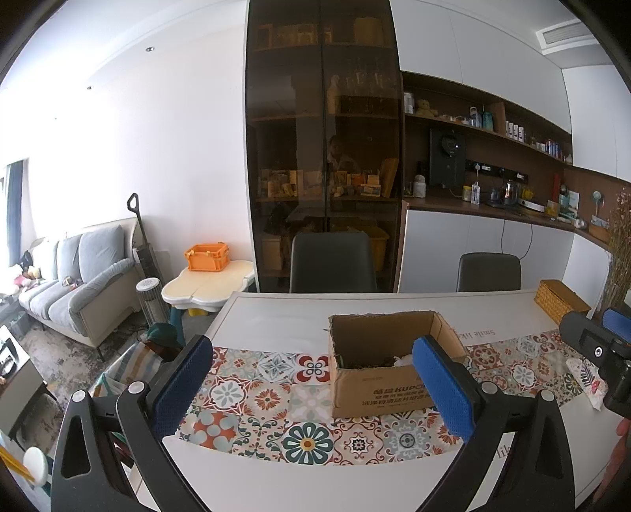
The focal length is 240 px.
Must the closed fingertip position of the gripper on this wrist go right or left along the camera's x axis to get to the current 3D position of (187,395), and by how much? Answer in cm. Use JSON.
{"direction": "left", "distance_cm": 5.1}

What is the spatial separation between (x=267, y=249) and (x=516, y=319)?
132.0 centimetres

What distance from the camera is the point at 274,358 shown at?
0.56 meters

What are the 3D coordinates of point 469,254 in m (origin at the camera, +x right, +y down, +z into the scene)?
(0.615, -0.054, 0.811)

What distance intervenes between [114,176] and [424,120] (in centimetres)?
256.5

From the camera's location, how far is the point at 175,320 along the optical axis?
137.7 centimetres

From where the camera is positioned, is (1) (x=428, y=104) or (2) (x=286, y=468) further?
(1) (x=428, y=104)

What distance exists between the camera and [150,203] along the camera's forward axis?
166.9 cm

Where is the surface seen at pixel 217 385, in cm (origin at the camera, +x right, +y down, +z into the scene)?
(-21.6, 26.5, 47.0)

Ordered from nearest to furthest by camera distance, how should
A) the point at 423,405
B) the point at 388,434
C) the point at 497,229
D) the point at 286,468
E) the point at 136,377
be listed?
1. the point at 286,468
2. the point at 388,434
3. the point at 423,405
4. the point at 136,377
5. the point at 497,229

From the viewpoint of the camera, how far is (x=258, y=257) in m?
1.42

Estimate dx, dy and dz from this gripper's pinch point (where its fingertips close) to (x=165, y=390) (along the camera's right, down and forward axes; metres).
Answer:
(-0.053, 0.009, -0.063)

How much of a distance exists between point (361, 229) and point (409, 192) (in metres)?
0.39

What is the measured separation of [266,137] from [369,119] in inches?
22.05

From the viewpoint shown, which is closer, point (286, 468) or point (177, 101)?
point (286, 468)

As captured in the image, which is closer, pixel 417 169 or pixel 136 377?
pixel 136 377

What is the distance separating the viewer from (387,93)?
1.00m

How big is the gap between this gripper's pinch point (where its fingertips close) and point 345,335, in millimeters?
371

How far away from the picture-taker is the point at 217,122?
1.42 m

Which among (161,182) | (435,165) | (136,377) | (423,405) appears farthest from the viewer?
(161,182)

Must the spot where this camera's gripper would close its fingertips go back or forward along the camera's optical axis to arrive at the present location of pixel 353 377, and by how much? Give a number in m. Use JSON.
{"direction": "forward", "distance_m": 0.208}

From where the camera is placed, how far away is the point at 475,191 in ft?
4.09

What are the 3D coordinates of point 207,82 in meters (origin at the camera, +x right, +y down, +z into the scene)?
(-0.786, -1.379, 1.280)

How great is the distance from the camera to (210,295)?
1320mm

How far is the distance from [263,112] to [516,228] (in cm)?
160.0

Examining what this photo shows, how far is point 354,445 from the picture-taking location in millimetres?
342

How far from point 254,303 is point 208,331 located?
0.19 metres
